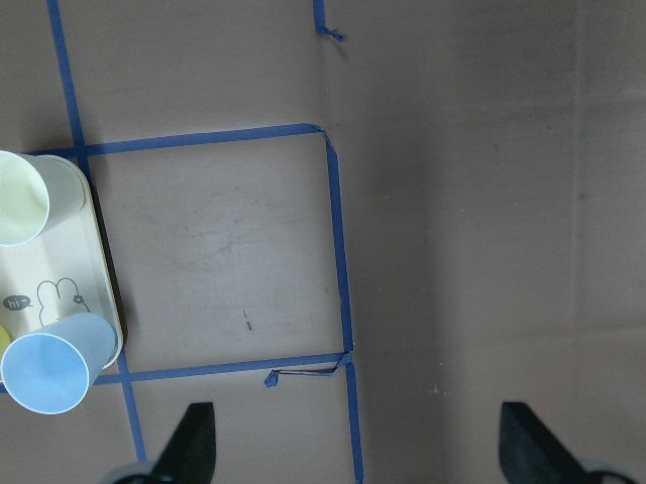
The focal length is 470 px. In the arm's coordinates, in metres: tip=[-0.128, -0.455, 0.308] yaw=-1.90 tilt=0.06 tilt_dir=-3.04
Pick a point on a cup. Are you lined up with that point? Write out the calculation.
Cup: pixel (50, 367)
Going straight down, the gripper lands at: (332, 249)
Gap right in the image ≈ -0.278 m
Gap up in the image ≈ -0.105 m
Image right, in the arm's axes = (cos(yaw), sin(yaw)) = (cos(-1.90), sin(-1.90)) = (-0.323, -0.946)
Image up, in the arm's axes = (-sin(yaw), cos(yaw)) = (0.946, -0.323)
Move = gap right · image right + gap up · image up = -0.278 · (-0.323, -0.946) + (-0.105) · (0.946, -0.323) = (-0.010, 0.297) m
Goal = tip + move = (-0.128, -0.455) + (-0.010, 0.297) = (-0.138, -0.158) m
Length of the move = √((-0.010)² + 0.297²) = 0.297 m
Lined up (within 0.02 m)? 0.297 ≥ 0.02, so no
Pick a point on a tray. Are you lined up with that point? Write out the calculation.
Tray: pixel (55, 277)
Going straight down, the gripper lands at: (332, 249)
Gap right in the image ≈ -0.283 m
Gap up in the image ≈ -0.023 m
Image right, in the arm's axes = (cos(yaw), sin(yaw)) = (cos(-1.90), sin(-1.90)) = (-0.323, -0.946)
Image up, in the arm's axes = (-sin(yaw), cos(yaw)) = (0.946, -0.323)
Move = gap right · image right + gap up · image up = -0.283 · (-0.323, -0.946) + (-0.023) · (0.946, -0.323) = (0.070, 0.275) m
Goal = tip + move = (-0.128, -0.455) + (0.070, 0.275) = (-0.058, -0.180) m
Length of the move = √(0.070² + 0.275²) = 0.284 m
Lined up (within 0.02 m)? 0.284 ≥ 0.02, so no
